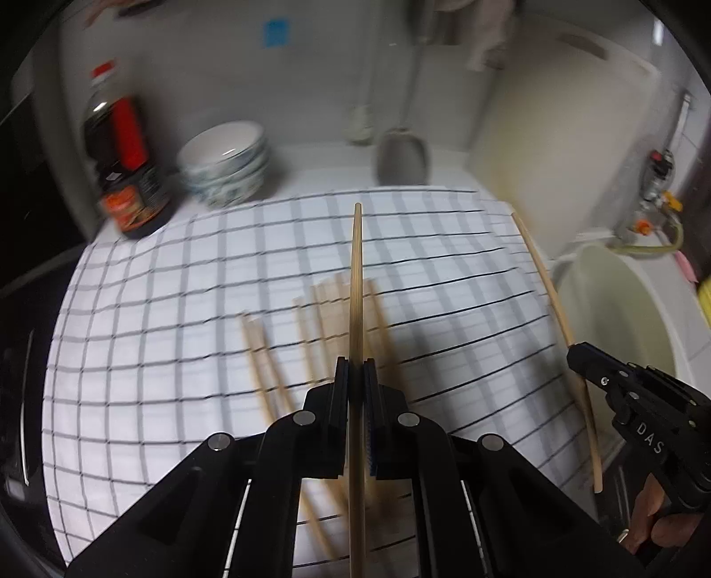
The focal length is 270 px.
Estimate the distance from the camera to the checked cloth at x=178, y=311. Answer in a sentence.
The checked cloth at x=178, y=311 sits about 0.244 meters away.
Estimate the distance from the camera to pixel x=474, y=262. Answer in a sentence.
Pixel x=474, y=262 sits about 0.332 meters away.
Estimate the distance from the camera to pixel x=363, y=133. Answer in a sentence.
Pixel x=363, y=133 sits about 0.389 meters away.
